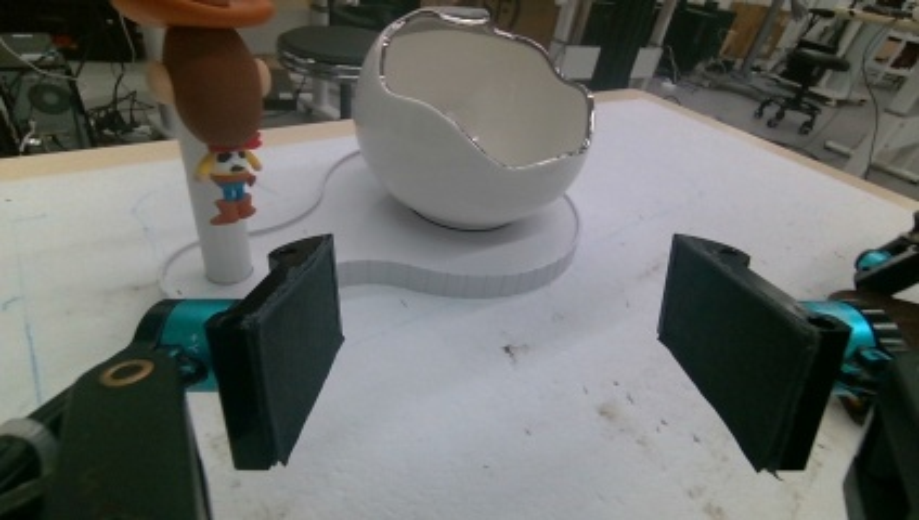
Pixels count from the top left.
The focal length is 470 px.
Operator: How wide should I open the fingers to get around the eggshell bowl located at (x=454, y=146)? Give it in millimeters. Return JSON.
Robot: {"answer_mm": 124}
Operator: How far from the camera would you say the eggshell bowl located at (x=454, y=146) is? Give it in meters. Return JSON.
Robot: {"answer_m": 0.223}
